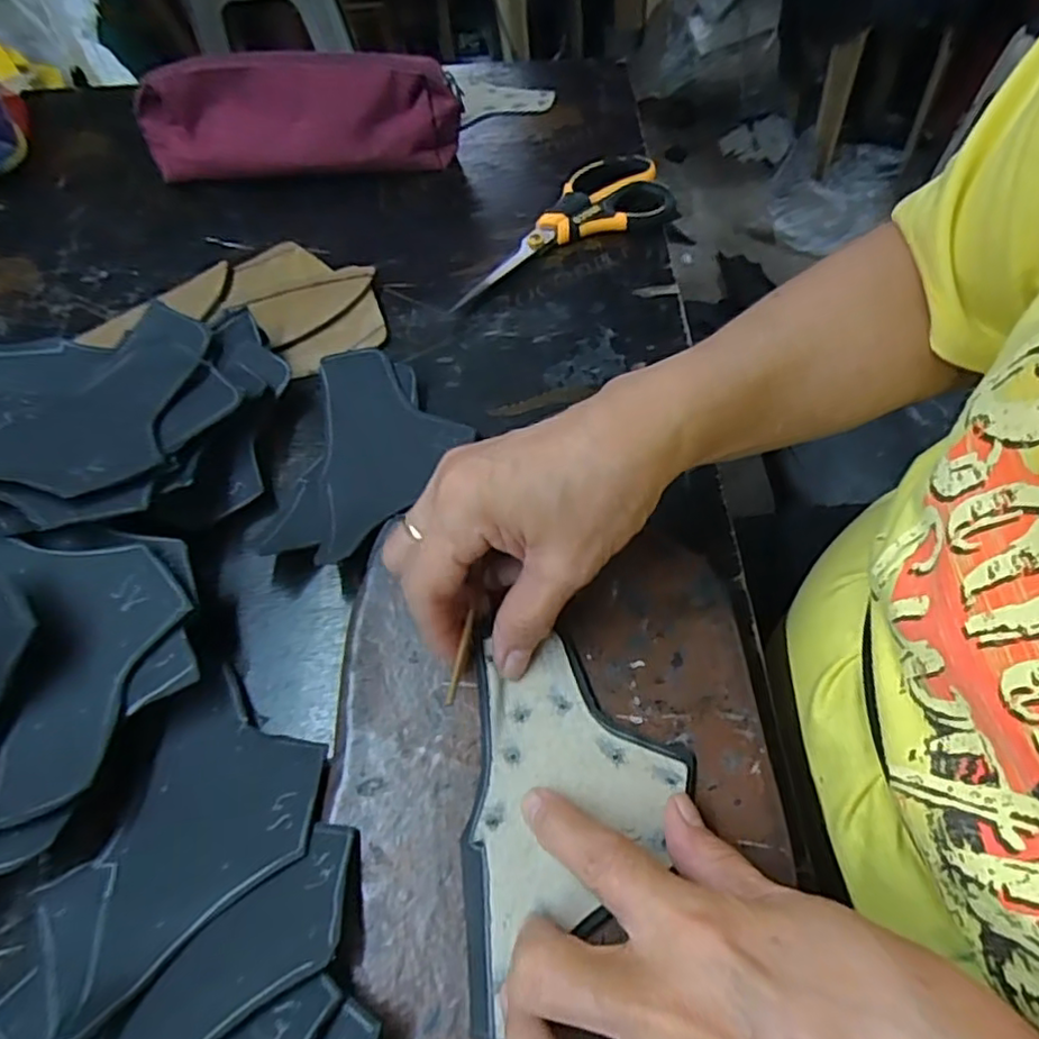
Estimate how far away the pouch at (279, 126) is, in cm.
52.4
